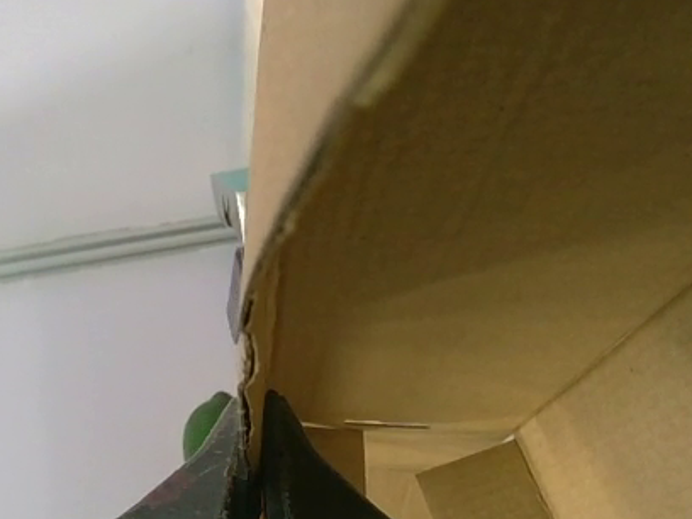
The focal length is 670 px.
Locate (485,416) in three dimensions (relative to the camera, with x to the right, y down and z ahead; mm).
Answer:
(45, 51, 217)

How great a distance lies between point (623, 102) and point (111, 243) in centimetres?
80.7

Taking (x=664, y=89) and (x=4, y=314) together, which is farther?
(x=4, y=314)

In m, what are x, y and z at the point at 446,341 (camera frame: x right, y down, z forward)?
(0.025, 0.021, 0.172)

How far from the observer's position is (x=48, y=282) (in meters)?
0.825

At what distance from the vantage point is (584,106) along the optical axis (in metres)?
0.108

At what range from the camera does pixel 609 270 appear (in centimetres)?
14.8

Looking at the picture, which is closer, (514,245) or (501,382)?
(514,245)

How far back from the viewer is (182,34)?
0.608 metres

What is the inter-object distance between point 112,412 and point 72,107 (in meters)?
0.352

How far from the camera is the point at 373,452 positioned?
222 mm

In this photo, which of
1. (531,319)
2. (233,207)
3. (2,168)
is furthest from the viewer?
(2,168)

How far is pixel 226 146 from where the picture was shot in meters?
0.756

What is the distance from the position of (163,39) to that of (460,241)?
21.37 inches

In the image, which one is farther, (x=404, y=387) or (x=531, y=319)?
(x=404, y=387)

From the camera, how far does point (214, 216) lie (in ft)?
2.857

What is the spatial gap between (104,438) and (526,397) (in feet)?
2.147

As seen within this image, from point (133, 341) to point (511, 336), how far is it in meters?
0.711

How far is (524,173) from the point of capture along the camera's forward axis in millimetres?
120

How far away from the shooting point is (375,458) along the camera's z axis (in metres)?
0.222

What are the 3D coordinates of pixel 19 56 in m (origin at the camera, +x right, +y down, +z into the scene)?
(-0.287, -0.179, 0.573)

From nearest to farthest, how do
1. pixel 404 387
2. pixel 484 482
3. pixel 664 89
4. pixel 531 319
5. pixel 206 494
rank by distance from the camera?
pixel 206 494
pixel 664 89
pixel 531 319
pixel 404 387
pixel 484 482

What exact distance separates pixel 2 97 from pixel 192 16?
195mm
